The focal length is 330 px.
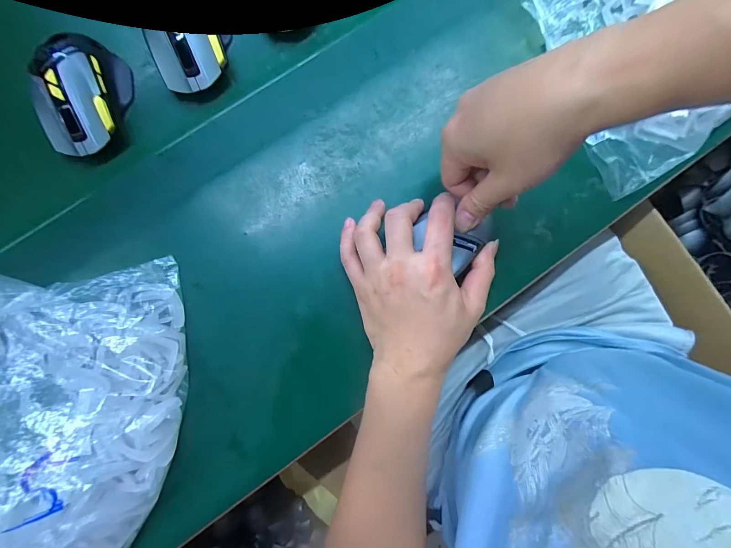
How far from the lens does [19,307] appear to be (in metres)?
0.263

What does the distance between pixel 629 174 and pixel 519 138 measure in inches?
7.89

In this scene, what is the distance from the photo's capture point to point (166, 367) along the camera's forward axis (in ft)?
0.939

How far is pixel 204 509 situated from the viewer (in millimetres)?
311

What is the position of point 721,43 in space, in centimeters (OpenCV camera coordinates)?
(14.8, -9.6, 13.8)

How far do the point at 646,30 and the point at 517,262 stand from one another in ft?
0.660

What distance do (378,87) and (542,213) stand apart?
20.2cm

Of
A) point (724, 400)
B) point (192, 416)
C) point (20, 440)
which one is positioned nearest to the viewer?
point (724, 400)

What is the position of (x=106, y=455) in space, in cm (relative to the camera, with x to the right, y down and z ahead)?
(-20.5, 14.3, 26.2)

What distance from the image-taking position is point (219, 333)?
30.1cm

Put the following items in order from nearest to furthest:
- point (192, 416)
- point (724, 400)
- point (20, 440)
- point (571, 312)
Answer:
1. point (724, 400)
2. point (20, 440)
3. point (192, 416)
4. point (571, 312)

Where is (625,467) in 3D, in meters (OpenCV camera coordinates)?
(0.141, 0.105, 0.179)

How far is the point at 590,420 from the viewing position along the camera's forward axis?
0.221 metres

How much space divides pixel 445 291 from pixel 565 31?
306mm

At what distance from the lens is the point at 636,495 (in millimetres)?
162

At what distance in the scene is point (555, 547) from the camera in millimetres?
188

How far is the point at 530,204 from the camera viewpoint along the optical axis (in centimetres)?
32.4

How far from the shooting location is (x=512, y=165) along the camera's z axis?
215 mm

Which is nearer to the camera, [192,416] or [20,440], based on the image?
[20,440]

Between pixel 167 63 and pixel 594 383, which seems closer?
pixel 594 383

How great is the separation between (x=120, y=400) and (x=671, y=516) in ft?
1.134

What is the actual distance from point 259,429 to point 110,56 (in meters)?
0.383

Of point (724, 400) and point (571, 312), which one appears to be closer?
point (724, 400)
